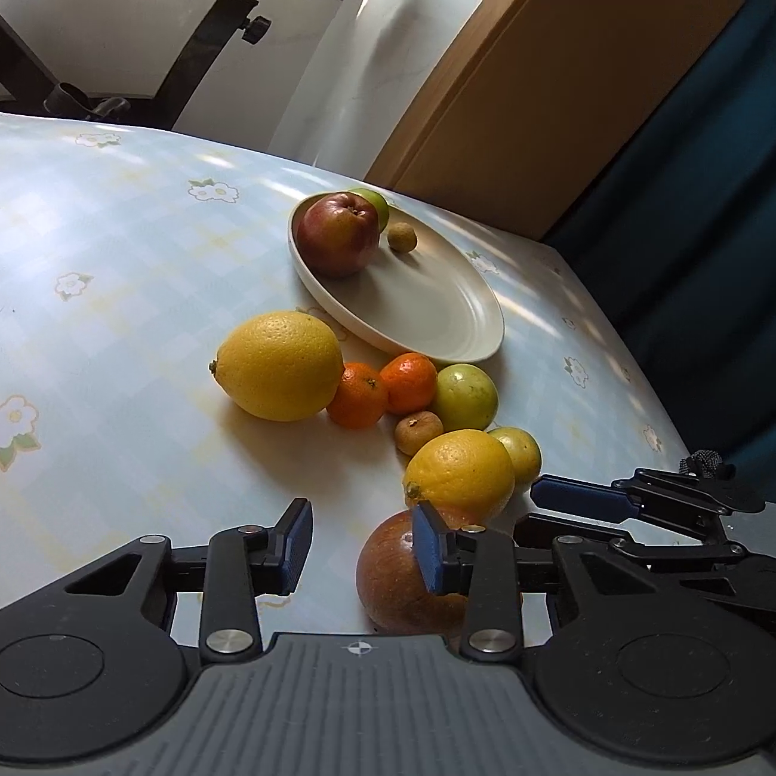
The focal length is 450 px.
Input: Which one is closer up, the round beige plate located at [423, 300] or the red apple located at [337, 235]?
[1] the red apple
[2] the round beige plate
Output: 1
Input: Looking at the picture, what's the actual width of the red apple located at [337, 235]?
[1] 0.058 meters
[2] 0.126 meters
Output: 1
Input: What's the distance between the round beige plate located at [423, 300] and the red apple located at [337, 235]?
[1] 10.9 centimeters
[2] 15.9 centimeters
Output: 1
